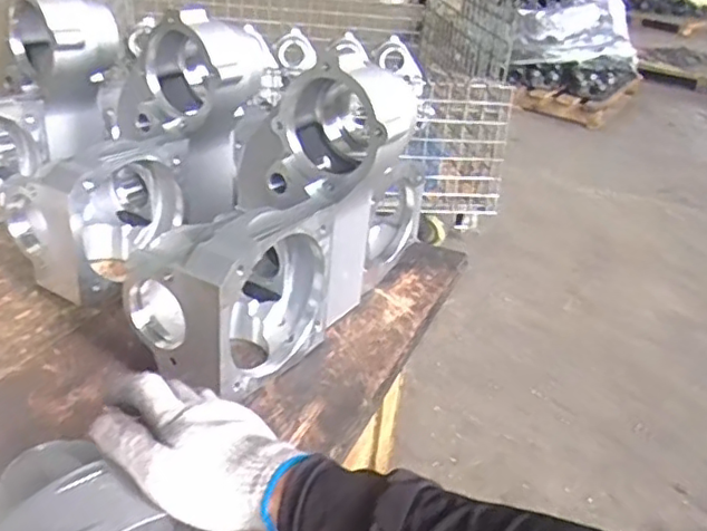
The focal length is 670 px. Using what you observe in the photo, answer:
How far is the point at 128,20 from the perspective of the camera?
8.537ft

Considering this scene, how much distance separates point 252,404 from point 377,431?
0.494 metres

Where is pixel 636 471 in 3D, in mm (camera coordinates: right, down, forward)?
(582, 423, 1386)

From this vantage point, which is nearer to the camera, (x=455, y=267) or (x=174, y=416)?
(x=174, y=416)

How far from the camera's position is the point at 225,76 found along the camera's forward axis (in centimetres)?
84.8

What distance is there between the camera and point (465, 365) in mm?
1652

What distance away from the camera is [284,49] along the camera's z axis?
2602 mm

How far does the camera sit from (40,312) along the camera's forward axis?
835 millimetres

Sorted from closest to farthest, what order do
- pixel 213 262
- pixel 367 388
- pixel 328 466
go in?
1. pixel 328 466
2. pixel 213 262
3. pixel 367 388

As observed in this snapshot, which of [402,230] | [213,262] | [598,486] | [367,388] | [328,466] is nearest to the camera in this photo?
[328,466]

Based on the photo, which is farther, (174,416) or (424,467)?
(424,467)

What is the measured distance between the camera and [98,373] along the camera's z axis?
2.445 feet

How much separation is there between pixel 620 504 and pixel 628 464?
0.112 meters

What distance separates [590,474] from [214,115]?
1.033m

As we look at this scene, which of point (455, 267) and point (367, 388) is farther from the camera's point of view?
point (455, 267)

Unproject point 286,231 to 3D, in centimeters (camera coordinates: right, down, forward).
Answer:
(-7.1, -3.6, 70.5)

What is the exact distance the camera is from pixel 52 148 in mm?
1031

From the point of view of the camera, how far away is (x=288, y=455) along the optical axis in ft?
1.350

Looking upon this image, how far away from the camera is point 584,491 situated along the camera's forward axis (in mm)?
1347

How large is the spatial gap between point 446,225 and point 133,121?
4.470 ft

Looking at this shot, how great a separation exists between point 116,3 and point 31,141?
5.489 feet

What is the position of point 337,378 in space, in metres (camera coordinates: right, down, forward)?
(-0.019, 0.131, 0.778)

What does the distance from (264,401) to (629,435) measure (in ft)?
3.413
